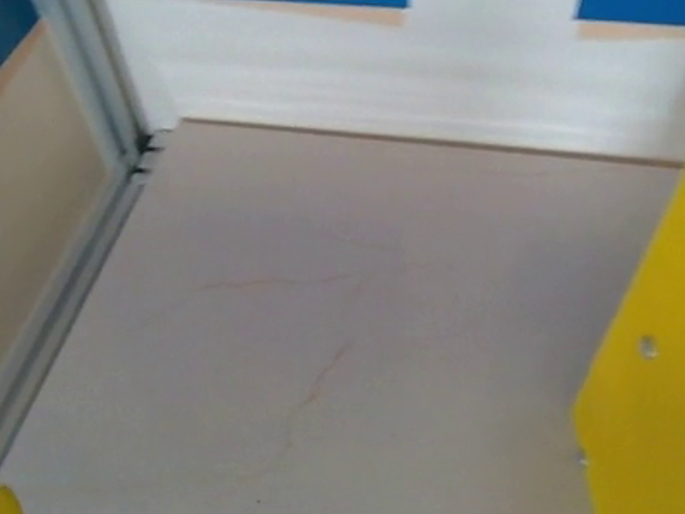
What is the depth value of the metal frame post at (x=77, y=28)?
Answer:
Around 0.546 meters.
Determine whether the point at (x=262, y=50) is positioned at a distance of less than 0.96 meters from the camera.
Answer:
Yep.
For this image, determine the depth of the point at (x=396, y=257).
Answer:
Around 0.527 meters.
